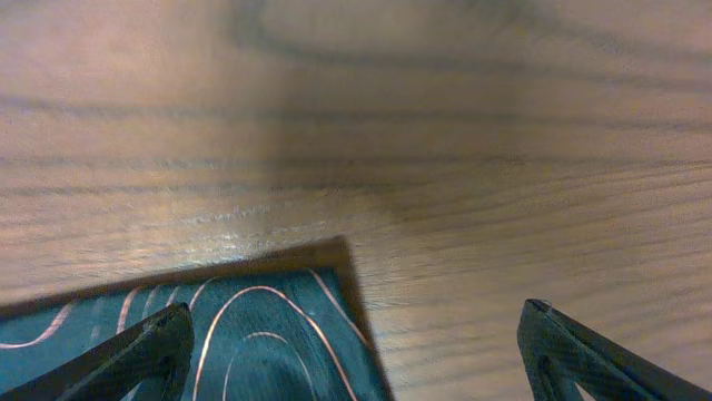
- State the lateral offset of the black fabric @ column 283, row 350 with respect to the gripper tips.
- 2.7 centimetres left, approximately.
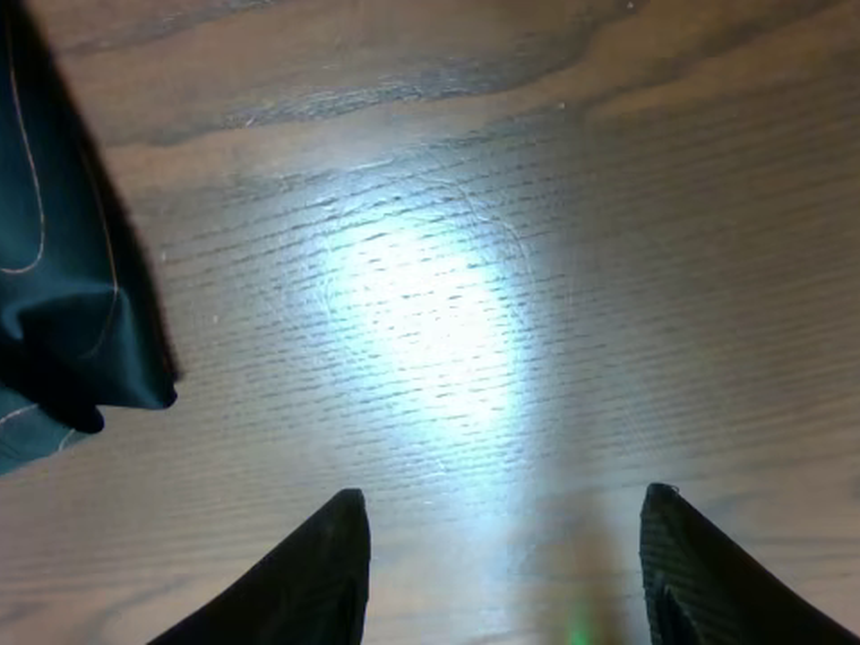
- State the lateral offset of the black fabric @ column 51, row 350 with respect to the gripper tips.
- 15.2 centimetres left, approximately.
